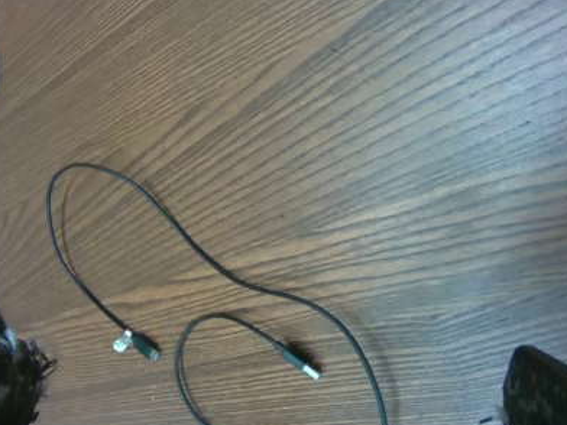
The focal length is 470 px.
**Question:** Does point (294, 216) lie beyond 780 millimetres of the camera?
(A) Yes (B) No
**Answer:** (B)

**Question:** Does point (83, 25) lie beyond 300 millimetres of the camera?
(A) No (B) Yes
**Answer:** (B)

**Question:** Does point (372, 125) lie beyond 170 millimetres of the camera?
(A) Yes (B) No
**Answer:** (A)

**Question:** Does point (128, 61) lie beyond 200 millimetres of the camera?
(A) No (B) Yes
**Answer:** (B)

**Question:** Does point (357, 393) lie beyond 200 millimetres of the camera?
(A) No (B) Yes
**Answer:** (B)

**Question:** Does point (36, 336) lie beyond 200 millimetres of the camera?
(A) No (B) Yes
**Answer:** (B)

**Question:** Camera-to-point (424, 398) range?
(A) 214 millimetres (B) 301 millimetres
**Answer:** (B)

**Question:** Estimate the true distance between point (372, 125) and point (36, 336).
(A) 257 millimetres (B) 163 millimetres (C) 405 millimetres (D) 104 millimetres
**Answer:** (C)

